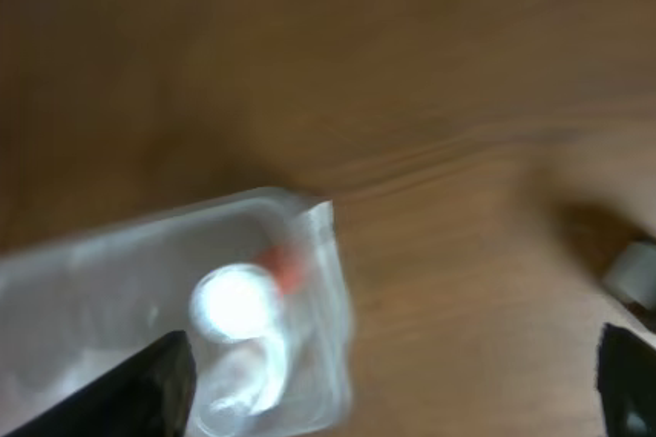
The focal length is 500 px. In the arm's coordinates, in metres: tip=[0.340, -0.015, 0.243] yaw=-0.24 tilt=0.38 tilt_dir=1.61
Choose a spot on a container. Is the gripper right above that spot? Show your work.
Container: at (16, 328)
Going straight down, the gripper lands at: (419, 203)
Error right in the image ≈ -0.319 m
Error up in the image ≈ -0.107 m
Image right, in the arm's axes = (cos(yaw), sin(yaw)) = (cos(-0.24), sin(-0.24)) = (0.971, -0.238)
Image up, in the arm's axes = (-sin(yaw), cos(yaw)) = (0.238, 0.971)
Move = error right × image right + error up × image up = -0.319 × (0.971, -0.238) + (-0.107) × (0.238, 0.971) = (-0.335, -0.028) m
Goal = tip + move = (0.340, -0.015) + (-0.335, -0.028) = (0.005, -0.043) m
Distance to move = √((-0.335)² + (-0.028)²) = 0.336 m
Lined up (within 0.02 m)? 0.336 ≥ 0.02, so no
